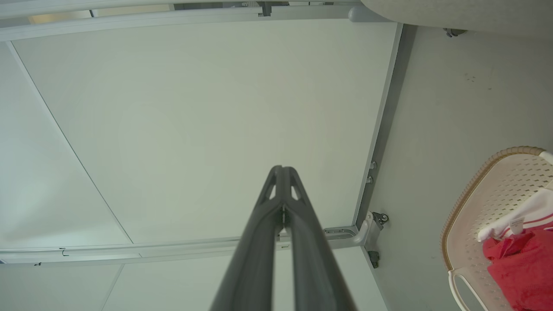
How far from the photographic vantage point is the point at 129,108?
2.374 feet

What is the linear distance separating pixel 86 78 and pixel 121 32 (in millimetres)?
199

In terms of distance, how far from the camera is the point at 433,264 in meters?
0.664

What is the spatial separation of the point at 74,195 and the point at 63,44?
2.062ft

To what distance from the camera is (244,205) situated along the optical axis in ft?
3.295

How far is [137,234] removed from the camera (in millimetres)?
1059

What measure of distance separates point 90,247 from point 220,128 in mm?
996

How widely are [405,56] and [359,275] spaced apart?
88.0cm

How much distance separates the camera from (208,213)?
1011mm

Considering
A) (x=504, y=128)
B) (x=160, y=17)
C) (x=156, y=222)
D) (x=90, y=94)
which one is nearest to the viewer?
(x=504, y=128)

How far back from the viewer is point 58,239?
104.4 centimetres

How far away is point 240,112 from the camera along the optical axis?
0.762 meters

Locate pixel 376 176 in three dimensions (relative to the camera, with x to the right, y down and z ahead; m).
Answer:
(0.473, 0.098, 0.990)

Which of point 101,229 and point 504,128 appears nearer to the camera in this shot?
point 504,128

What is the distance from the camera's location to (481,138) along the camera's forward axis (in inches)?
18.88

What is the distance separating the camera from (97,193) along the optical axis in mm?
904

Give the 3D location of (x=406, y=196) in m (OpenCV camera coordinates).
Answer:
(0.486, 0.153, 0.780)

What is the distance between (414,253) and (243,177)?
0.713m

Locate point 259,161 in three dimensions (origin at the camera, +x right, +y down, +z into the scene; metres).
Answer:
(-0.064, 0.028, 0.879)

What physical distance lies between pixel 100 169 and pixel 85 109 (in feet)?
0.845

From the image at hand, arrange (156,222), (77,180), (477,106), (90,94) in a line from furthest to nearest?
(156,222) > (77,180) > (90,94) > (477,106)

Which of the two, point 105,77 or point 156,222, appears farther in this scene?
point 156,222
